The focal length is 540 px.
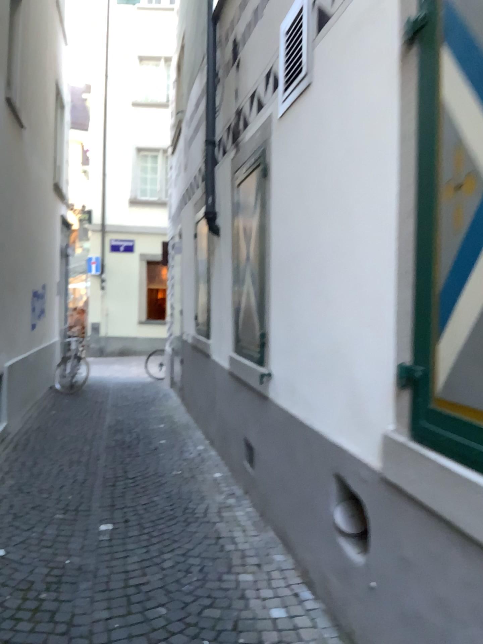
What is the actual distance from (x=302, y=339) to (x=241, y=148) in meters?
1.98

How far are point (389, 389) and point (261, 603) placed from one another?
4.20 ft

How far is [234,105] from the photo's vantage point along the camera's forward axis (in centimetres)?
451

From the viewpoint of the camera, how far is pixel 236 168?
4.39 meters

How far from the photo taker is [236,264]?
14.8 ft

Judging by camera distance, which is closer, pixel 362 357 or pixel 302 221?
pixel 362 357

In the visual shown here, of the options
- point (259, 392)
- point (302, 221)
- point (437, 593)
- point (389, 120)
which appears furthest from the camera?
point (259, 392)

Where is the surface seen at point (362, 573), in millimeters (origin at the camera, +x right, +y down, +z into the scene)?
(478, 1016, 2119)

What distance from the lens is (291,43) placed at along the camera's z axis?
3062 millimetres

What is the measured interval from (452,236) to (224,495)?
9.60ft

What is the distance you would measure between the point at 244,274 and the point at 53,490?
2.17 m

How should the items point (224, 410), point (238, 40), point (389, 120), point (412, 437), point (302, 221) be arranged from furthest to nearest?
point (224, 410), point (238, 40), point (302, 221), point (389, 120), point (412, 437)

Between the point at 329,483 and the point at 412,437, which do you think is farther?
the point at 329,483

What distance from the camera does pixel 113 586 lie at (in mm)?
2678

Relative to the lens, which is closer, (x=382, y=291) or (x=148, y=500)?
(x=382, y=291)

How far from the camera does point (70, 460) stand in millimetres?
4730

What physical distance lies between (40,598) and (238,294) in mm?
2583

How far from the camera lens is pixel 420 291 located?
174 centimetres

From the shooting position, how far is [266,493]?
3.55m

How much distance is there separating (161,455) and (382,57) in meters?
3.92

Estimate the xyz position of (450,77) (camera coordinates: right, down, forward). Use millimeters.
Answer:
(602, -679, 1547)

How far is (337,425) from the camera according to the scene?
2.40 m

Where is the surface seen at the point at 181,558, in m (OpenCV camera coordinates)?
(-0.33, 1.34, 2.96)
